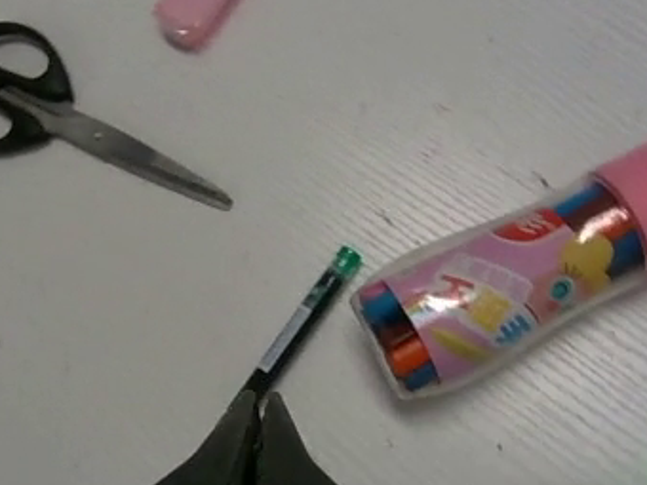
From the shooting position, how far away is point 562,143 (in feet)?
0.980

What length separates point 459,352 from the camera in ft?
0.799

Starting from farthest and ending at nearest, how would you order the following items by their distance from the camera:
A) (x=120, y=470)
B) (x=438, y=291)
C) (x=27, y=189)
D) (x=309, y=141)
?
(x=27, y=189)
(x=309, y=141)
(x=120, y=470)
(x=438, y=291)

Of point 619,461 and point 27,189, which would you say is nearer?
point 619,461

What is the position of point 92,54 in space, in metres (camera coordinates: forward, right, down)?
(0.357, -0.109, -0.088)

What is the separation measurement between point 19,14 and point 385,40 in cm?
18.3

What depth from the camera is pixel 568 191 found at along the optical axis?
0.259 m

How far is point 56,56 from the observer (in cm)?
35.5

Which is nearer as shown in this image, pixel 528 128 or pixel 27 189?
pixel 528 128

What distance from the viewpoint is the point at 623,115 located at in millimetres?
297

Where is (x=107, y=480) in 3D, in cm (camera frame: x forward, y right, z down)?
(29.4, -8.9, 9.7)

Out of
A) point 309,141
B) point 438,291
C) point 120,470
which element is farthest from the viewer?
point 309,141

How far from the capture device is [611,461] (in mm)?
259

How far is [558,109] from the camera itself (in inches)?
11.94

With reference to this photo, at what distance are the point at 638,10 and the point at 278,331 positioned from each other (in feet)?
0.625

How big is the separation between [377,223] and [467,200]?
0.118 ft

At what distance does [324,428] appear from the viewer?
0.283 metres

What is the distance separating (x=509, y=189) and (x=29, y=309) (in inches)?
8.28

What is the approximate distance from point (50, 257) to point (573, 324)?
0.728 ft

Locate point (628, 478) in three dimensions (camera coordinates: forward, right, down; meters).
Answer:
(0.257, 0.107, 0.083)

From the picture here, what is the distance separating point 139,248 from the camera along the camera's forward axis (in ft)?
1.056

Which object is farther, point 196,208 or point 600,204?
point 196,208
